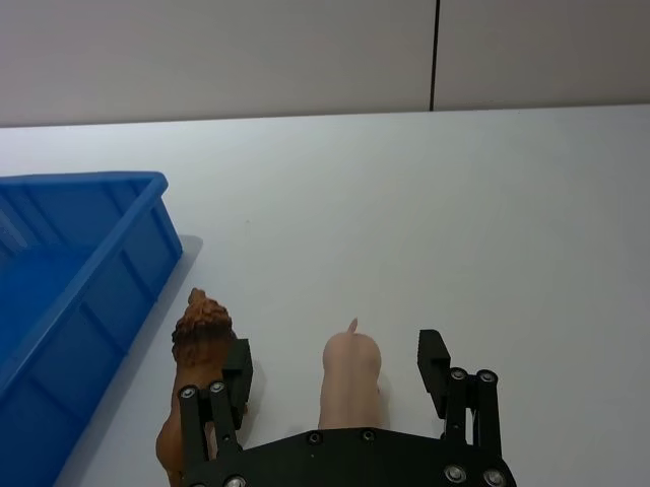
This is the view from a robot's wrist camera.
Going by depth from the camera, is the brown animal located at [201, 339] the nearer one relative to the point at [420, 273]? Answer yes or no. Yes.
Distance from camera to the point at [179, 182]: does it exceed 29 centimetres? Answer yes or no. Yes.
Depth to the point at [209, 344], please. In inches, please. Around 7.7 inches.
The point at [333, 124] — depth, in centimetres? Approximately 49.1 centimetres.
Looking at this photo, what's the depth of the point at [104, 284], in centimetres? Somewhere near 24.2 centimetres.
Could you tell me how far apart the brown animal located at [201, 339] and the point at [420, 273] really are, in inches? Roughly 6.7 inches in a straight line.
